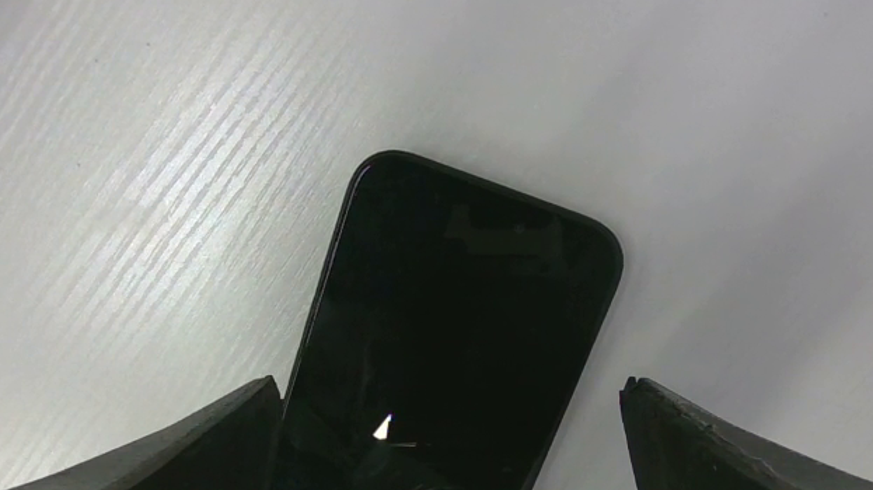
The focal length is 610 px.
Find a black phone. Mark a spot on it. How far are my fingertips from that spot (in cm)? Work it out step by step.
Where the fingertips would meet: pixel (450, 390), depth ~ 15.0 cm
Black phone: pixel (470, 279), depth ~ 15.4 cm
Ahead = object depth - fingertip depth = 15.4 - 15.0 = 0.4 cm
Right of the fingertips ~ 0.5 cm
Down from the fingertips ~ -2.8 cm
Total distance = sqrt(ahead**2 + right**2 + down**2) = sqrt(0.4**2 + 0.5**2 + (-2.8)**2) = 2.9 cm
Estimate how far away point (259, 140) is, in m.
0.155
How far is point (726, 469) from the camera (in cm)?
9.2
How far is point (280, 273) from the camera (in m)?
0.162
